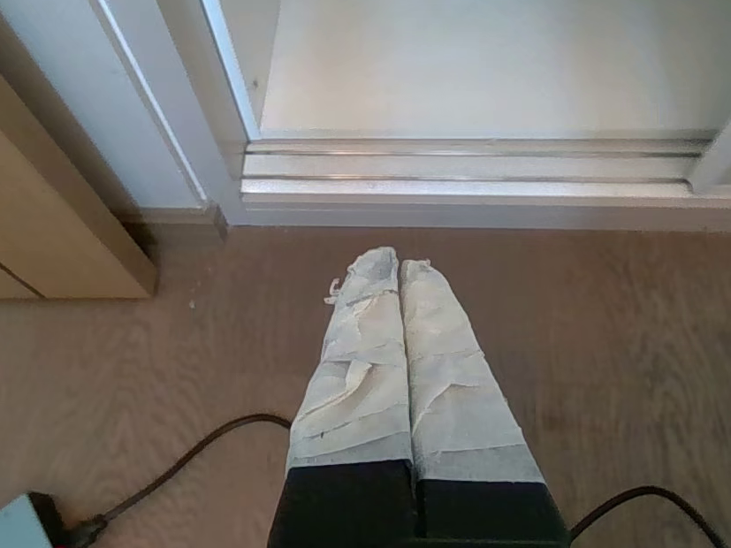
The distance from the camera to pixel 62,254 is 657 mm.
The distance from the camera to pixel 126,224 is 801 mm.
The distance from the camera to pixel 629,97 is 840 mm.
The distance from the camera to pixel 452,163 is 806 mm.
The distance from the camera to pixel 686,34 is 890 mm.
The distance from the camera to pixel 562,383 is 734 mm.
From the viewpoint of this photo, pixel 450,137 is 823 mm away.
